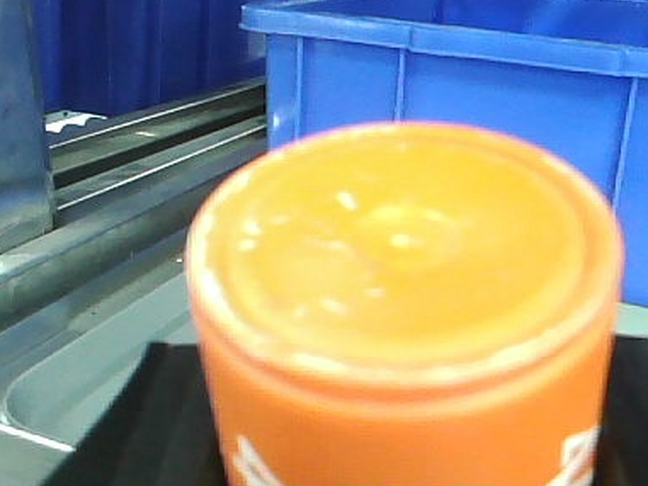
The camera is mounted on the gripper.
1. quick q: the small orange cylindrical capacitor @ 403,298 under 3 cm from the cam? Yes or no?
No.
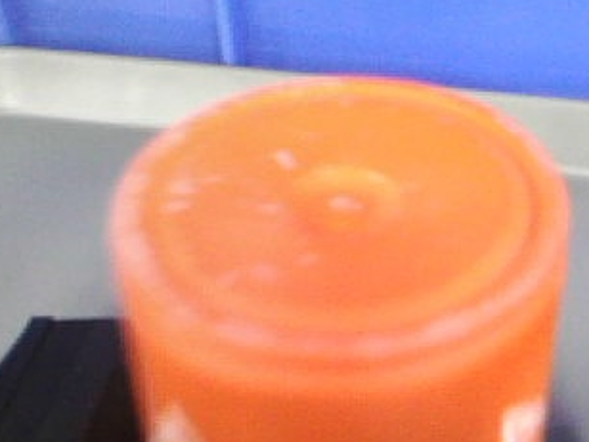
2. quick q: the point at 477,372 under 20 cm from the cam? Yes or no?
Yes.
